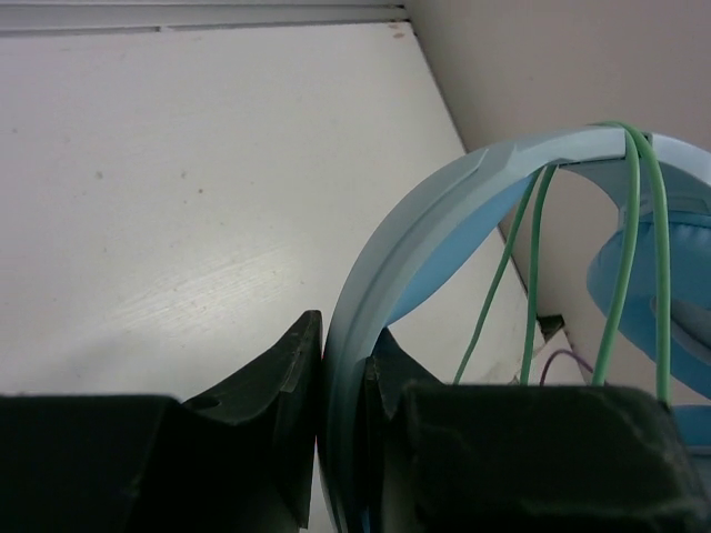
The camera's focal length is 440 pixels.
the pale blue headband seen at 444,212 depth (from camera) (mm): 109
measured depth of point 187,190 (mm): 523
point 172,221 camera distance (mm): 506
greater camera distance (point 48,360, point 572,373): point 572,373
